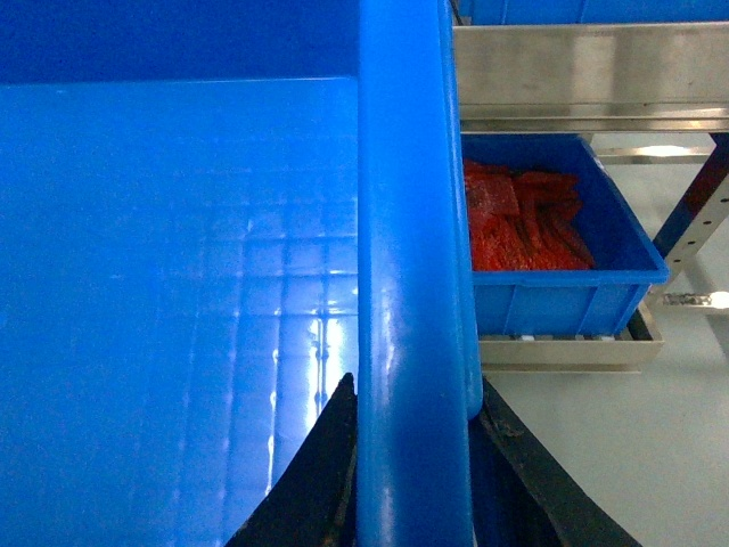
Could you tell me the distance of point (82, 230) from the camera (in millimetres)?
247

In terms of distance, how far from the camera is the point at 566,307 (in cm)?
81.0

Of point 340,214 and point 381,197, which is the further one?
point 340,214

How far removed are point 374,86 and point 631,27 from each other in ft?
1.416

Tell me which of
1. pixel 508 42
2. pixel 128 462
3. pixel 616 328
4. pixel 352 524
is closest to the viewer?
pixel 352 524

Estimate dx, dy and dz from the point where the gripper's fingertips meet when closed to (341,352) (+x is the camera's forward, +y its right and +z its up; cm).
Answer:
(12.1, -2.4, -1.1)

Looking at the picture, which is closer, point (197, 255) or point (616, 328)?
point (197, 255)

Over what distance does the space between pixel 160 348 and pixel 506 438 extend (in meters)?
0.200

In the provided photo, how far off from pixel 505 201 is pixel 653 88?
0.532m

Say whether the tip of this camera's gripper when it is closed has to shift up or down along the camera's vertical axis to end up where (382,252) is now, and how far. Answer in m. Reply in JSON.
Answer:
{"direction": "up", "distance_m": 0.028}

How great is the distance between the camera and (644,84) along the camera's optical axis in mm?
432

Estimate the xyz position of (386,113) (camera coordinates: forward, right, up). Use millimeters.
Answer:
(82, 3, 31)

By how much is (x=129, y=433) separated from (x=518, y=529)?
0.202 metres

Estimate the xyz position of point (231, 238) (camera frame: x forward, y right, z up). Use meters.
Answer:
(0.245, -0.076, 0.023)

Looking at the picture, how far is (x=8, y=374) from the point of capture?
224 millimetres

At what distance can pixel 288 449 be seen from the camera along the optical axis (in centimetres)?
20.6

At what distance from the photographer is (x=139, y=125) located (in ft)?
0.875

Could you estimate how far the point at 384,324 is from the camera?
72 mm

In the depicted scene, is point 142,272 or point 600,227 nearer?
point 142,272

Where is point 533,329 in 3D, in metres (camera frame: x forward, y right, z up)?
(0.852, 0.302, -0.090)

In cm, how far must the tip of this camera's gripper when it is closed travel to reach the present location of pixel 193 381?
15.5

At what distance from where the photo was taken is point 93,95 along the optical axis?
272 millimetres

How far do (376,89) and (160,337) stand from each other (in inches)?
7.50

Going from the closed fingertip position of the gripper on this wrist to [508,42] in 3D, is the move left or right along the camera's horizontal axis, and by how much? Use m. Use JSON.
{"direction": "right", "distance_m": 0.114}

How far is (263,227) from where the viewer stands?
24.7 cm

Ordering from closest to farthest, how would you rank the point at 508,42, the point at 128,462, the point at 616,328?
1. the point at 128,462
2. the point at 508,42
3. the point at 616,328

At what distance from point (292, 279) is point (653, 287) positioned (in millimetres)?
903
